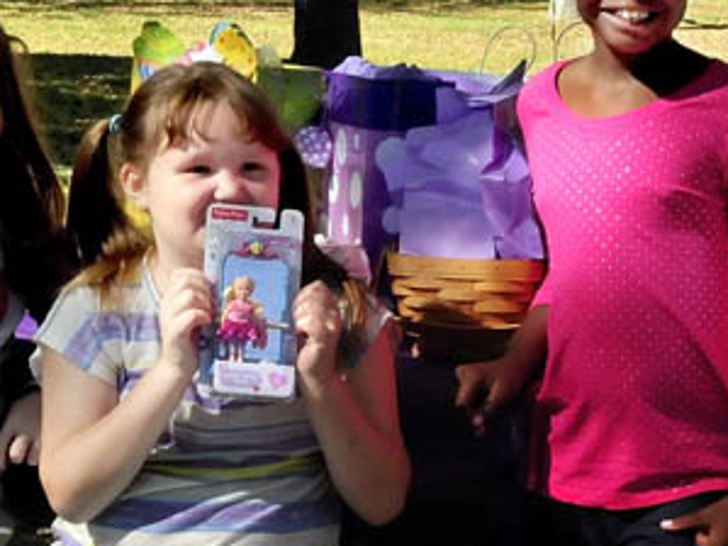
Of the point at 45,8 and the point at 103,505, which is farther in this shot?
the point at 45,8

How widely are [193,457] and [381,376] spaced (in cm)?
31

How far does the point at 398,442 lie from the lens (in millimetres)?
2970

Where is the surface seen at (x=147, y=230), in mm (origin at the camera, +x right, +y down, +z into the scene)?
(-358, -71, 3161)

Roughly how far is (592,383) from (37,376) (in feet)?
2.93

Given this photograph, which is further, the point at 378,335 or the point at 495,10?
the point at 495,10

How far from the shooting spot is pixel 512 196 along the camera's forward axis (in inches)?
126

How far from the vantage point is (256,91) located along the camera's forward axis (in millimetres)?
3063

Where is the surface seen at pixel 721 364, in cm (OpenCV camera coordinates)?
(56, 14, 294)

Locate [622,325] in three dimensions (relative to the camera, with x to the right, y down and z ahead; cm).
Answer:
(40, 8, 296)

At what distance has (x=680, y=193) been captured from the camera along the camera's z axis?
9.65 feet

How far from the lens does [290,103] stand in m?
3.54

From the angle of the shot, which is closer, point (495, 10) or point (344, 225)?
point (344, 225)

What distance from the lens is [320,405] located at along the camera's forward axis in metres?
2.87

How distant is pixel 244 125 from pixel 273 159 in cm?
7

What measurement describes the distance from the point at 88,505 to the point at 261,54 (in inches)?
38.4

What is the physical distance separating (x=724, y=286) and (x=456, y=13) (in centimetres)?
2015

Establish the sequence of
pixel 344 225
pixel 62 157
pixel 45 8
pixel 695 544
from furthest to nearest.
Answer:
pixel 45 8, pixel 62 157, pixel 344 225, pixel 695 544

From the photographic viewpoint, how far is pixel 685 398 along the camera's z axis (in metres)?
2.94

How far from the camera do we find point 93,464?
2.84 meters

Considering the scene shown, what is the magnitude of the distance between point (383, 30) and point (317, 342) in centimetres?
1762

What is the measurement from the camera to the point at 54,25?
19022 mm

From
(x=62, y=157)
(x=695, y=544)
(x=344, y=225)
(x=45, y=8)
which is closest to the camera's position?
(x=695, y=544)
